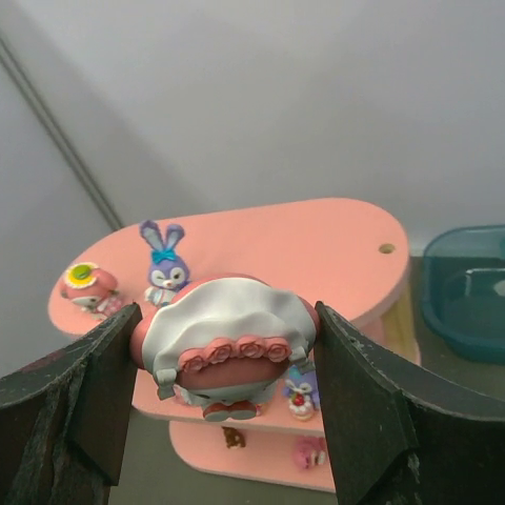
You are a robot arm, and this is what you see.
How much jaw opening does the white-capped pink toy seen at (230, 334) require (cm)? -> 5.1 centimeters
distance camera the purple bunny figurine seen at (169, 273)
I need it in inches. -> 14.3 inches
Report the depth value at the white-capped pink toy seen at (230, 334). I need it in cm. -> 11.2 centimeters
